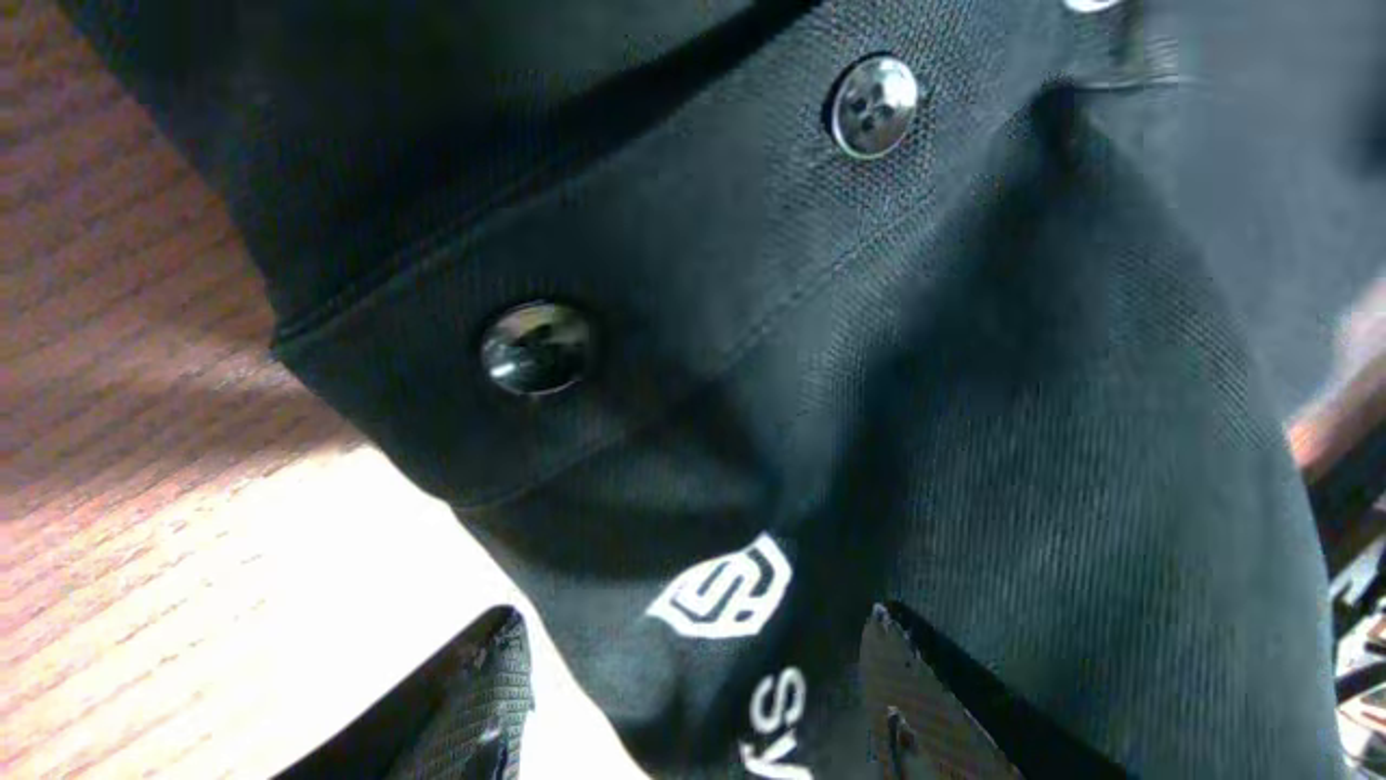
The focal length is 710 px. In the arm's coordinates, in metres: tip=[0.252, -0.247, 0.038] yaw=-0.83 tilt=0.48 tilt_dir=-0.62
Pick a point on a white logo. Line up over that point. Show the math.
White logo: pixel (726, 586)
Spot straight below the gripper: (671, 614)
Gap right in the picture ≈ 0.008 m
Gap up in the picture ≈ 0.003 m
Picture right, in the arm's axes = (cos(yaw), sin(yaw)) = (cos(-0.83), sin(-0.83)) = (0.675, -0.738)
Picture up, in the arm's axes = (-sin(yaw), cos(yaw)) = (0.738, 0.675)
Move = gap right × picture right + gap up × picture up = 0.008 × (0.675, -0.738) + 0.003 × (0.738, 0.675) = (0.008, -0.004) m
New position = tip + move = (0.252, -0.247) + (0.008, -0.004) = (0.260, -0.251) m
Distance to move = √(0.008² + (-0.004)²) = 0.009 m
Lined up before the move (within 0.02 m)? 0.009 < 0.02, so yes
